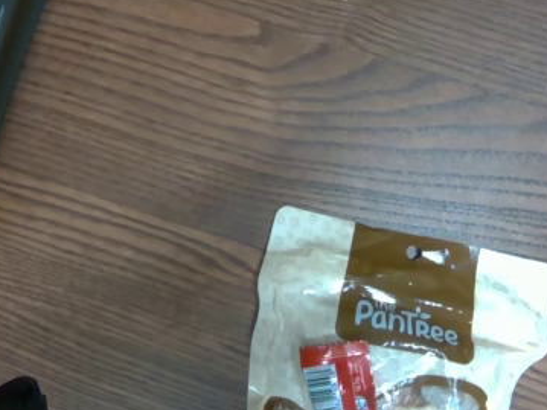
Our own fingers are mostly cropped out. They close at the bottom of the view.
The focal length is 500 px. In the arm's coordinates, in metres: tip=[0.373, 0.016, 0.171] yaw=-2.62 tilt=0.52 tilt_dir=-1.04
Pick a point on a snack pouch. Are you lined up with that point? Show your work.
Snack pouch: at (445, 301)
Where the gripper would land: (300, 318)
Gap right in the image ≈ 0.076 m
Gap up in the image ≈ 0.008 m
Image right, in the arm's axes = (cos(yaw), sin(yaw)) = (cos(-2.62), sin(-2.62)) = (-0.867, -0.498)
Image up, in the arm's axes = (-sin(yaw), cos(yaw)) = (0.498, -0.867)
Move = gap right · image right + gap up · image up = 0.076 · (-0.867, -0.498) + 0.008 · (0.498, -0.867) = (-0.062, -0.045) m
New position = tip + move = (0.373, 0.016) + (-0.062, -0.045) = (0.311, -0.029) m
Length of the move = √((-0.062)² + (-0.045)²) = 0.077 m
Lined up (within 0.02 m)? 0.077 ≥ 0.02, so no
